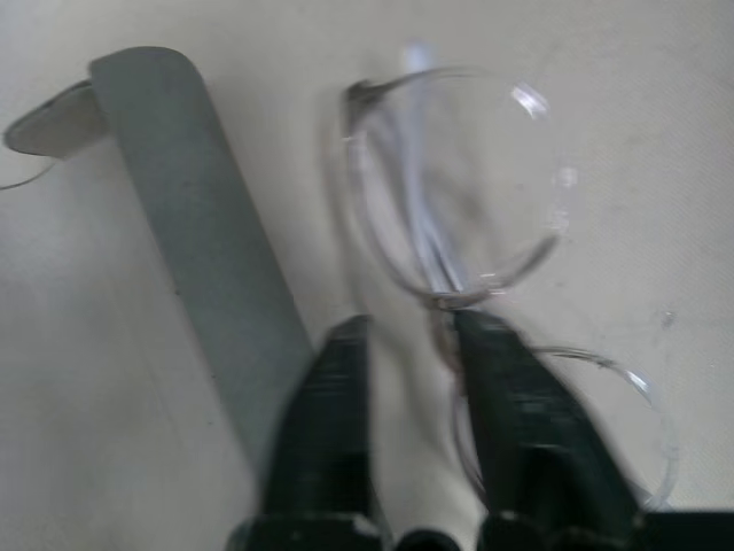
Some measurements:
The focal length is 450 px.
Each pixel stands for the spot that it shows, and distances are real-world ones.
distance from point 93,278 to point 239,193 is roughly 2.1in
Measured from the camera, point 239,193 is 4.5in away.
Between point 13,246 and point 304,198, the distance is 3.6in.
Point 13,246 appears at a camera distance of 5.3in.
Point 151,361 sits 5.0in from the camera.
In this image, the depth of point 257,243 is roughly 4.5in.
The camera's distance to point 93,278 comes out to 5.1in.
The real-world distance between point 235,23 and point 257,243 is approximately 2.4in.
